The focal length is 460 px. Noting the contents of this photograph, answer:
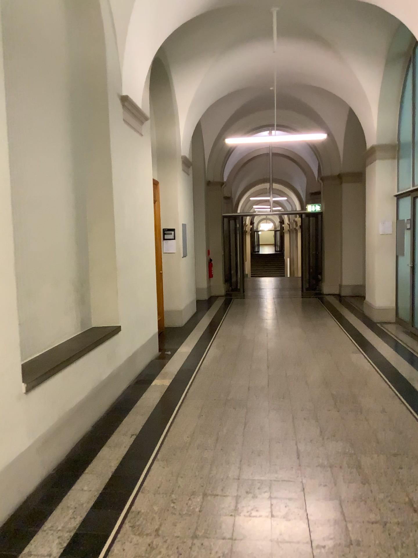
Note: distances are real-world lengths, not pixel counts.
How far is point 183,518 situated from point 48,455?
110cm

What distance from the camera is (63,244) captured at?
13.1 ft

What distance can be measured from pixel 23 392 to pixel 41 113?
82.6 inches

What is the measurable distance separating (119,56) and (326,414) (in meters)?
3.96

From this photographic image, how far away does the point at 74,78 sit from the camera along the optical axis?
4.36 m

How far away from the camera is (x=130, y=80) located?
16.2 feet

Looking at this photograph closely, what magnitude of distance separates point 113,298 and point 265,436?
2.01 metres

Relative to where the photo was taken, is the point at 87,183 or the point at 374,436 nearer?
the point at 374,436

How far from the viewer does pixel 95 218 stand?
14.9ft

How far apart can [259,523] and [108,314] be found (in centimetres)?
264

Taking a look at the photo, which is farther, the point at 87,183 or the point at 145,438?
the point at 87,183

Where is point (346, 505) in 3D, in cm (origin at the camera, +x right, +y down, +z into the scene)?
(79, 133, 265)

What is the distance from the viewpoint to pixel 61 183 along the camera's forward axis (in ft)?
13.1

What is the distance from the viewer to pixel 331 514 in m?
2.57

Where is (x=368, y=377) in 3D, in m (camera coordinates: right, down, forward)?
(1.69, 1.10, 4.90)

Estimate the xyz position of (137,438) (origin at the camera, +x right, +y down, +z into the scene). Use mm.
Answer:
(-556, 1294, 3621)

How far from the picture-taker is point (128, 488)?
289 centimetres

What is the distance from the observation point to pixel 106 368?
437cm

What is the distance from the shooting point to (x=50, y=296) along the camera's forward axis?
3666 millimetres

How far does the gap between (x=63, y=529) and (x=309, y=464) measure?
1597mm
